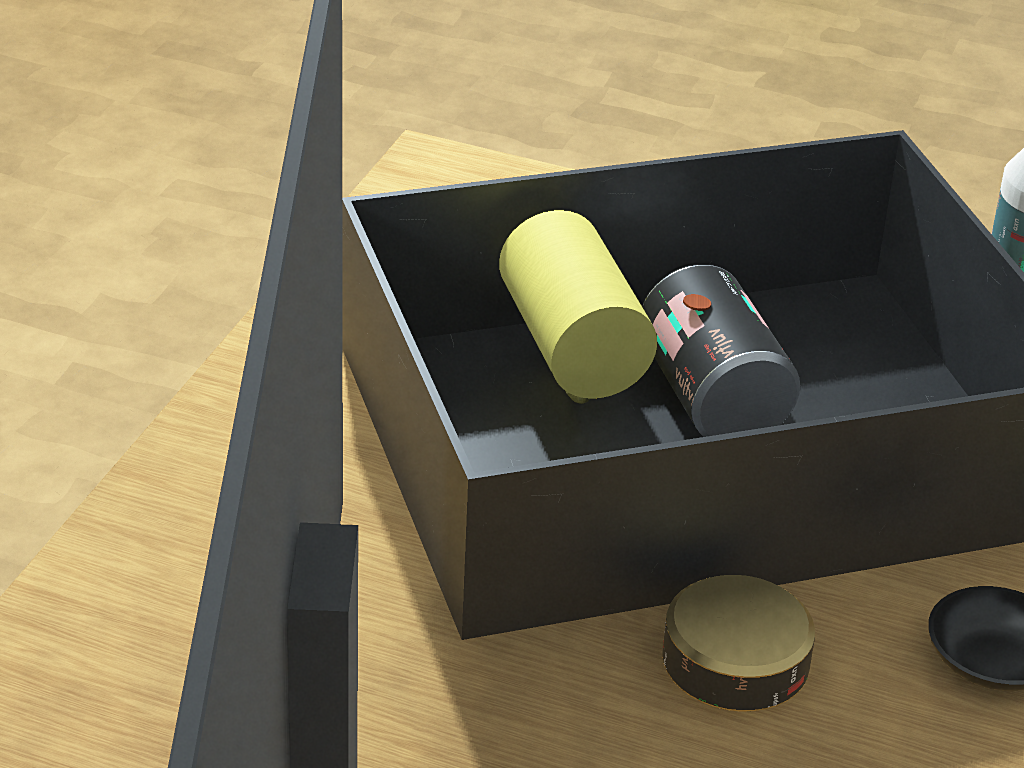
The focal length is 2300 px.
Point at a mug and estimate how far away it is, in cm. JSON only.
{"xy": [577, 305], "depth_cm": 143.0}
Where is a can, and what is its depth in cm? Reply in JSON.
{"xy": [738, 643], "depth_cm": 129.1}
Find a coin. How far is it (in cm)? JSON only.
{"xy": [697, 302], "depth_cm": 148.5}
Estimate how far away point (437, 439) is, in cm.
132.3
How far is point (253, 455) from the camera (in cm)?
78.5
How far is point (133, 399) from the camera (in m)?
2.671
